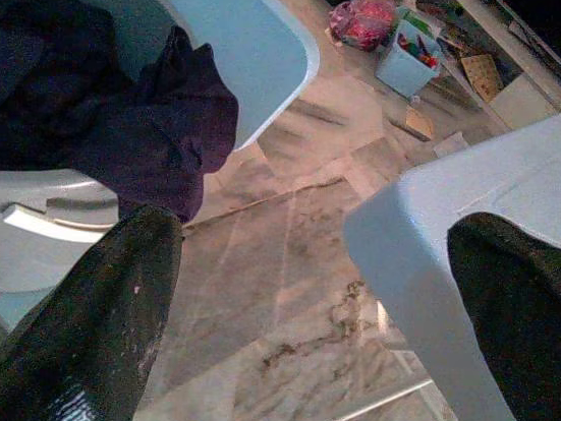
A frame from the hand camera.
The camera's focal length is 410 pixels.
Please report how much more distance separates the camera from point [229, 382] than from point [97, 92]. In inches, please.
17.7 inches

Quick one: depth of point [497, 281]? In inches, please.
3.3 inches

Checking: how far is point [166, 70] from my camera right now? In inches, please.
14.8 inches

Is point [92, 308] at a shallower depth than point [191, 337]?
yep

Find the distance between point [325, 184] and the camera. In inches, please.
50.4 inches

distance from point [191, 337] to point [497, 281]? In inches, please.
33.3 inches

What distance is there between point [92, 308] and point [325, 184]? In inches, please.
48.5 inches

